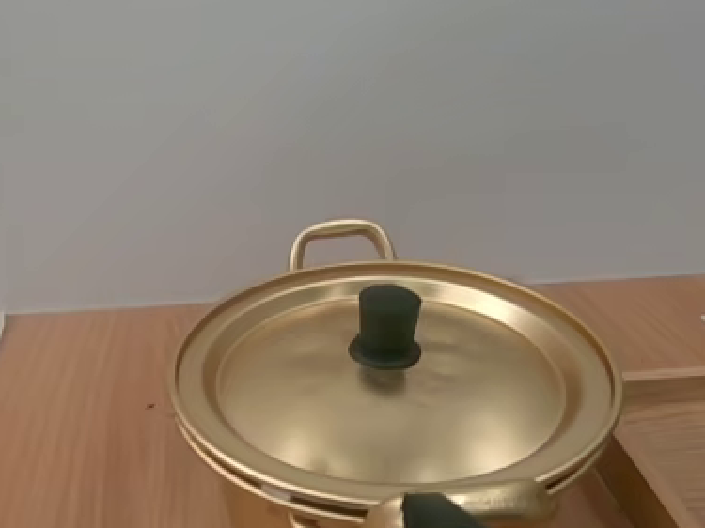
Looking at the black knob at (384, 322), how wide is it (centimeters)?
Just about 2.1 centimeters.
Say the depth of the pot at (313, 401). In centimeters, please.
Its depth is about 26.5 centimeters.
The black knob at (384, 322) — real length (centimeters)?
Approximately 3.2 centimeters.
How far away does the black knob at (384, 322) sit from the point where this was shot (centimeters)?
Somewhere near 26.9 centimeters.
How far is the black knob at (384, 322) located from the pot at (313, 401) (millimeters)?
Around 39 millimeters, point to point.
